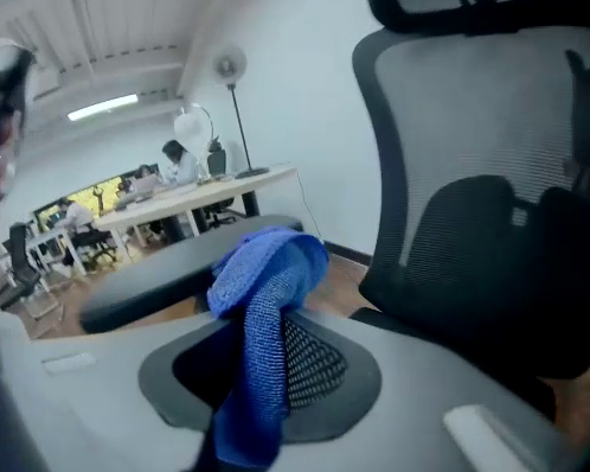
Q1. what is distance of the spot at pixel (245,372) to the camera
[millimeters] Reply in plain English.
A1. About 81 mm from the camera.

Q2. Between the spot at pixel (359,348) and the spot at pixel (251,293), which is at greater depth? Reply in plain English.
A2. The spot at pixel (251,293) is farther.

Q3. Can you tell me which is farther away, the spot at pixel (247,357) or the spot at pixel (200,344)? Reply in plain English.
A3. Farther: the spot at pixel (247,357)

Q4. What's the camera depth reading for the spot at pixel (301,324), in millimeters? Reply in plain English.
A4. Its depth is about 83 mm.

Q5. how far is it the spot at pixel (247,357) to the spot at pixel (200,344)
[millimeters] Reply in plain English.
A5. It's about 32 mm.

Q6. For this image, determine the depth of the spot at pixel (268,383). [millimeters] Reply in plain English.
A6. The spot at pixel (268,383) sits about 78 mm away.

